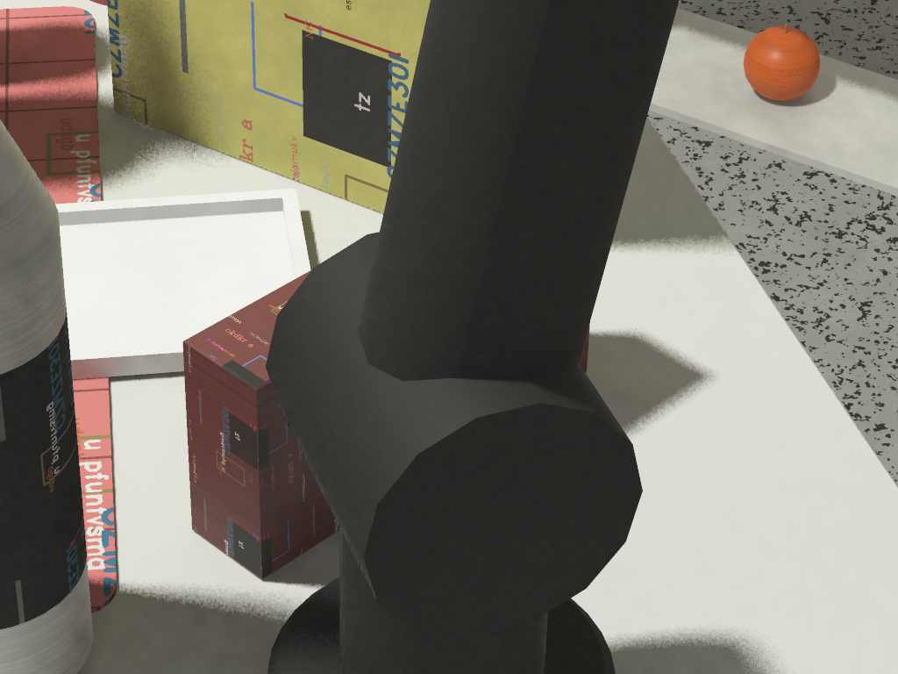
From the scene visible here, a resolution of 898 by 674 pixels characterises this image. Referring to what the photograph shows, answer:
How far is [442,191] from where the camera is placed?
76.8 centimetres

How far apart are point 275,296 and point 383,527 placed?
20.9 cm

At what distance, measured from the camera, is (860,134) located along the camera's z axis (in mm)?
2845

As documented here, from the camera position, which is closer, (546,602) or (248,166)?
(546,602)

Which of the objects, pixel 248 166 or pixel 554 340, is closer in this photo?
pixel 554 340

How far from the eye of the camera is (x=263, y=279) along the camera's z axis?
114.2 centimetres

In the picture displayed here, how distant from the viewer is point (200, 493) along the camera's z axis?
1001 millimetres

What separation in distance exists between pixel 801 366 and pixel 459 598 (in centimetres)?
32.9

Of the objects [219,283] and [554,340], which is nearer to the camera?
[554,340]

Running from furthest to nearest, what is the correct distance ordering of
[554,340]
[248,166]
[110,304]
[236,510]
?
1. [248,166]
2. [110,304]
3. [236,510]
4. [554,340]

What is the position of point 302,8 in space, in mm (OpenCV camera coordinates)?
(-64, -145, 1154)

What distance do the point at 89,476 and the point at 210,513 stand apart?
0.213 feet

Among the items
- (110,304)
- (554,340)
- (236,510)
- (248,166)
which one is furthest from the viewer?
(248,166)

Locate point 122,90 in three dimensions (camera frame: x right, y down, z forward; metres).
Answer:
(-0.156, -0.117, 1.245)

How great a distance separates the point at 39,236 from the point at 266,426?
14.7 centimetres

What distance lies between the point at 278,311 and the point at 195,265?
181 mm

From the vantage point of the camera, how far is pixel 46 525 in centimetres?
89.9

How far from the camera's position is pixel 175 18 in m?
1.200

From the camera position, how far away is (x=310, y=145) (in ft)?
3.921

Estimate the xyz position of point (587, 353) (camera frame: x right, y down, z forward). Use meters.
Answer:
(0.058, 0.007, 1.096)

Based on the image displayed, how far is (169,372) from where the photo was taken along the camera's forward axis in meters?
1.097

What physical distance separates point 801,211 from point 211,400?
1.842 meters

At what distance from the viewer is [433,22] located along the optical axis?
76.0 centimetres
